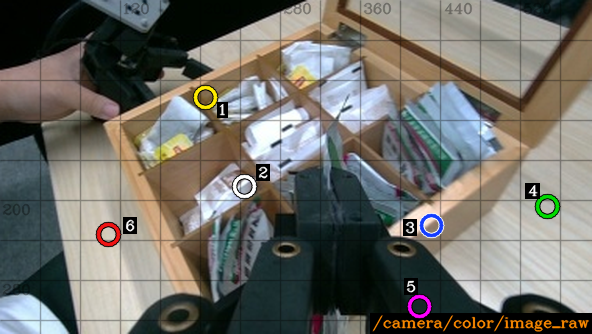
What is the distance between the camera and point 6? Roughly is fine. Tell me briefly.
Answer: About 303 millimetres.
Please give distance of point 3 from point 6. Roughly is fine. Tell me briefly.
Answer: Straight line: 272 millimetres.
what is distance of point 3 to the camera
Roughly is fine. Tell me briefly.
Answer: Maybe 199 millimetres.
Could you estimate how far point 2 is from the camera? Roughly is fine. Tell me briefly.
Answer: The depth is 239 millimetres.
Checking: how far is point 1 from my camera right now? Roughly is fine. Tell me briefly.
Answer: 316 millimetres, roughly.
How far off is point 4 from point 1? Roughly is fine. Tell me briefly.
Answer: approx 306 millimetres
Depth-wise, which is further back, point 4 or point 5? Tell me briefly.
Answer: It's point 4.
